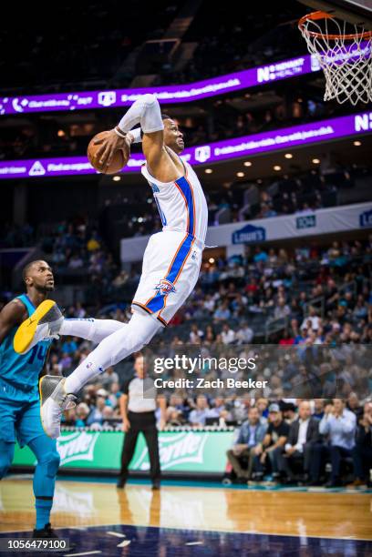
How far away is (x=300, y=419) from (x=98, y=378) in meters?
4.56

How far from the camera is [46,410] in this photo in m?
5.45

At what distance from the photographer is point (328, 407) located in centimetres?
1349

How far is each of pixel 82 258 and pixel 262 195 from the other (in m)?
7.62

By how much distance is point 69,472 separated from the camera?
16500mm

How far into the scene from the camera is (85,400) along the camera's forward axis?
16.5 metres

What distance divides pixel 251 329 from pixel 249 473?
6975mm

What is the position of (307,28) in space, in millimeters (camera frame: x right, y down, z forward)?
(1294, -2660, 8359)

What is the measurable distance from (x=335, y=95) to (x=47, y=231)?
2863cm

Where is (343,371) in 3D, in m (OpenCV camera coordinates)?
(1.94, 1.15, 9.70)

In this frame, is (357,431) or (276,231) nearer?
(357,431)

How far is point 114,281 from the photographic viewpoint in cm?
2812

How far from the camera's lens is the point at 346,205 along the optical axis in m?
25.3

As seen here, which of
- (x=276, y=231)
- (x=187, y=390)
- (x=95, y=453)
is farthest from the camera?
(x=276, y=231)

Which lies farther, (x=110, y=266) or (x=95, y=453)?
(x=110, y=266)

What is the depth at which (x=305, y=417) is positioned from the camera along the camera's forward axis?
13727 mm

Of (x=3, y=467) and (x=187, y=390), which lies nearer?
(x=3, y=467)

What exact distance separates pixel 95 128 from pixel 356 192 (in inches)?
676

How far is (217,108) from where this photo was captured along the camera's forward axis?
33.9 meters

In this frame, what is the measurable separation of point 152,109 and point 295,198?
2189 cm

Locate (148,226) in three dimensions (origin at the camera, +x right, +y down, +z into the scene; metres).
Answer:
(-1.46, -2.03, 30.41)

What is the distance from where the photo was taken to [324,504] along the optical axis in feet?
36.4

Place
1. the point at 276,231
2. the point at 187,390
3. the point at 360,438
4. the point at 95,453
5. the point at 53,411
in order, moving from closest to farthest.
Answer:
the point at 53,411 < the point at 187,390 < the point at 360,438 < the point at 95,453 < the point at 276,231
